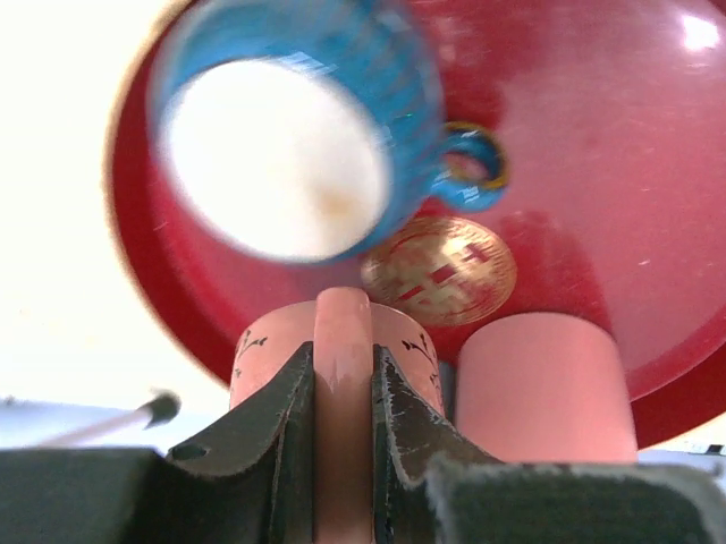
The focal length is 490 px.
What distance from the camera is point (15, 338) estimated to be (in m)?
0.358

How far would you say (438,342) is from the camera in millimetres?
265

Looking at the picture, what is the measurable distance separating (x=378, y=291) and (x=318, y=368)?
0.431 ft

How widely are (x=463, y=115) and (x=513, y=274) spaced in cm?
8.2

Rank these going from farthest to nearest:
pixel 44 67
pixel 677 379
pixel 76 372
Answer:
pixel 76 372 > pixel 677 379 > pixel 44 67

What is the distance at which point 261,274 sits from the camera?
258mm

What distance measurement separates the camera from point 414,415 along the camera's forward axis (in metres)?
0.091

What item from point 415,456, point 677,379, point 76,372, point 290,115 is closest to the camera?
point 415,456

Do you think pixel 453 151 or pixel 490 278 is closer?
pixel 453 151

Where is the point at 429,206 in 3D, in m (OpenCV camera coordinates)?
(0.028, -0.028, 0.206)

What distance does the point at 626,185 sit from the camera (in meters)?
0.183

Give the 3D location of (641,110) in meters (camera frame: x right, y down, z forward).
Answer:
(0.095, -0.055, 0.164)

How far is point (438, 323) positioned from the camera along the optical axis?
0.836 ft

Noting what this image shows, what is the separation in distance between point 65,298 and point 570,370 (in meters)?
0.298

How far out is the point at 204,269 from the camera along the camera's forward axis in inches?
10.33

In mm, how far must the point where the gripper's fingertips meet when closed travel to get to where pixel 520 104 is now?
107

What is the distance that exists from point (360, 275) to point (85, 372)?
256 mm

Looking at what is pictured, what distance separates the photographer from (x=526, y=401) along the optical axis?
20.9 centimetres

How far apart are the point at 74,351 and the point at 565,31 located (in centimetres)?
36.5

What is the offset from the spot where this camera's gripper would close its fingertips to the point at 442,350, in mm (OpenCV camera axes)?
(49, 18, 121)

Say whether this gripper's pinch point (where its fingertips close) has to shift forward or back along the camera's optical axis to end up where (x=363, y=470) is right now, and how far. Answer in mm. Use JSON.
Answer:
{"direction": "back", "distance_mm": 42}

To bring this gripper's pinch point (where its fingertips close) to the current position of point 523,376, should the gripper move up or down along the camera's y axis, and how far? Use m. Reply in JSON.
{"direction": "down", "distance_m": 0.022}

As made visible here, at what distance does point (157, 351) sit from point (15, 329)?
0.110 m

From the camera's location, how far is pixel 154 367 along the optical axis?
13.71 inches

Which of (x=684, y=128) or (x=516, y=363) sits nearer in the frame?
(x=684, y=128)

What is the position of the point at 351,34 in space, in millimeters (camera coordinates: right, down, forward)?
(-3, -56, 115)

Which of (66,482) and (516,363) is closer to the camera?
(66,482)
